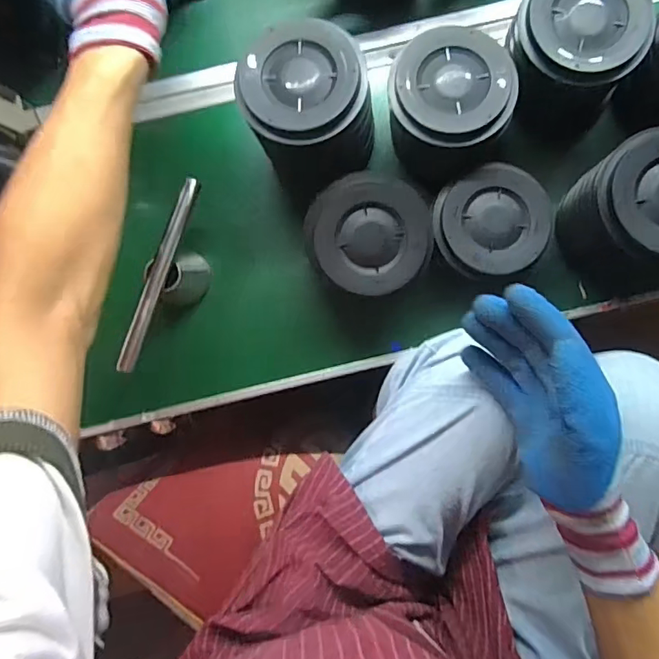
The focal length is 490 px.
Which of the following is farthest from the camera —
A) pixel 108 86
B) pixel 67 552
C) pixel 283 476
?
pixel 283 476

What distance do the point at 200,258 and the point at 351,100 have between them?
247 millimetres

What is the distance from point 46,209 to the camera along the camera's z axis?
1.077 ft

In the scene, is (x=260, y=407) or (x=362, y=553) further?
(x=260, y=407)

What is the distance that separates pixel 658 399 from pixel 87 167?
47.8 centimetres

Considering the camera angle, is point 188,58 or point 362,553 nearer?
point 362,553

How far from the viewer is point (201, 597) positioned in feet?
2.12

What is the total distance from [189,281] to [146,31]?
260mm

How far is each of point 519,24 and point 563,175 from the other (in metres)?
0.18

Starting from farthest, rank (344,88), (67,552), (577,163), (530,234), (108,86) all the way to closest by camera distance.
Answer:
(577,163), (530,234), (344,88), (108,86), (67,552)

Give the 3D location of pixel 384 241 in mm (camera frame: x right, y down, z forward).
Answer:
(56, -89, 471)

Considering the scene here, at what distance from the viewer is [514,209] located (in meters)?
0.47

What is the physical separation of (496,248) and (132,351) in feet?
1.25

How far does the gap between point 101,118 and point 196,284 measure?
0.24 metres

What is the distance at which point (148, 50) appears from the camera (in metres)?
0.38

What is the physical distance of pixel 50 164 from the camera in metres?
0.33

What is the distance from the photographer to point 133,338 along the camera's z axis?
52.7 centimetres

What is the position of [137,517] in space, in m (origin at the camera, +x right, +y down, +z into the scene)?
(-0.226, 0.221, 0.667)

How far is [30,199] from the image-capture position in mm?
327

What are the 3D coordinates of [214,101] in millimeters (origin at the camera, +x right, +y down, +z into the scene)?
(-129, -265, 554)

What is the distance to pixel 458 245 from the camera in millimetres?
480

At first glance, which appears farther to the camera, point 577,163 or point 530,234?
point 577,163

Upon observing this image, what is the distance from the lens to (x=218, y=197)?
1.832 feet
